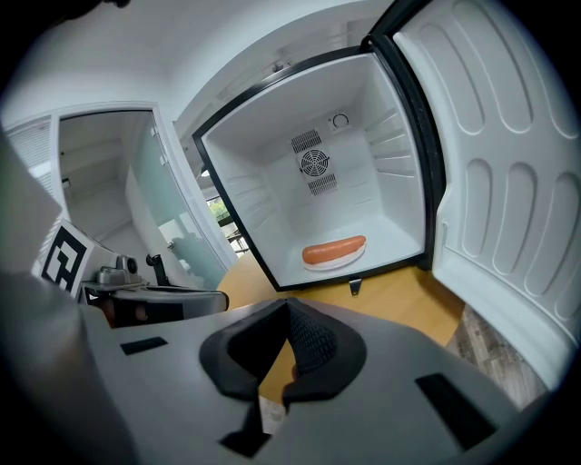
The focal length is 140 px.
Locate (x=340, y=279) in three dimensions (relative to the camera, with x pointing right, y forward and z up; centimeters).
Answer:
(12.7, 31.3, -12.0)

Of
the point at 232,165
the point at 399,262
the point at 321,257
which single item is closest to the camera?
the point at 399,262

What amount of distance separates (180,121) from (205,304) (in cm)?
192.1

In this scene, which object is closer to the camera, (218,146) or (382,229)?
(218,146)

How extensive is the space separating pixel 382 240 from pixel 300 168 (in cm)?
32.8

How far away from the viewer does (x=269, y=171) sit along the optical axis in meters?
0.45

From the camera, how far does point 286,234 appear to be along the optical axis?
48.0 cm

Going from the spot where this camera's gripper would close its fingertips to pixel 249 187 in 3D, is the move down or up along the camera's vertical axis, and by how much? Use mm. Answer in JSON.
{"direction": "up", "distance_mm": 167}

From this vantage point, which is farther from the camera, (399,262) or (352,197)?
(352,197)

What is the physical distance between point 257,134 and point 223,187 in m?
0.19

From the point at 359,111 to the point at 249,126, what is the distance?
0.30m

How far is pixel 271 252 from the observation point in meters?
0.37

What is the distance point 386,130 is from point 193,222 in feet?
4.71

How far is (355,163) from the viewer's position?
37.8cm

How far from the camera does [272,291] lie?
42.2cm

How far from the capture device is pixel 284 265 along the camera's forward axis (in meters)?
0.40

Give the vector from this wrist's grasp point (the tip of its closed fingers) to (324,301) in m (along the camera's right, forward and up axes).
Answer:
(0.095, 0.206, -0.123)

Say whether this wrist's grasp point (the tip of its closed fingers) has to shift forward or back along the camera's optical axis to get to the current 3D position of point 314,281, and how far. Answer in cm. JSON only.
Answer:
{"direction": "forward", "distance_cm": 22.5}

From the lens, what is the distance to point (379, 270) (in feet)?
0.92

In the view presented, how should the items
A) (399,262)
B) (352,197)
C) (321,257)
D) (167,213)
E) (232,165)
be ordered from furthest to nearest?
1. (167,213)
2. (352,197)
3. (321,257)
4. (232,165)
5. (399,262)

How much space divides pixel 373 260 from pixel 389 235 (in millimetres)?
102

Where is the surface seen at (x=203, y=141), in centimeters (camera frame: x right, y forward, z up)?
(-18.3, 23.5, 19.1)

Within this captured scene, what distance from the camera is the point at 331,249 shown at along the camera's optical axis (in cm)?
34.8

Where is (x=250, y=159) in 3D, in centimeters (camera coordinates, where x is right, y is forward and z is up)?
(-12.1, 39.0, 22.1)

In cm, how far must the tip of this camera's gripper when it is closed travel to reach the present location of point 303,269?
27.8

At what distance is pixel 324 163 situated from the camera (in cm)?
40.0

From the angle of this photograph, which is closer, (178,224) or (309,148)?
(309,148)
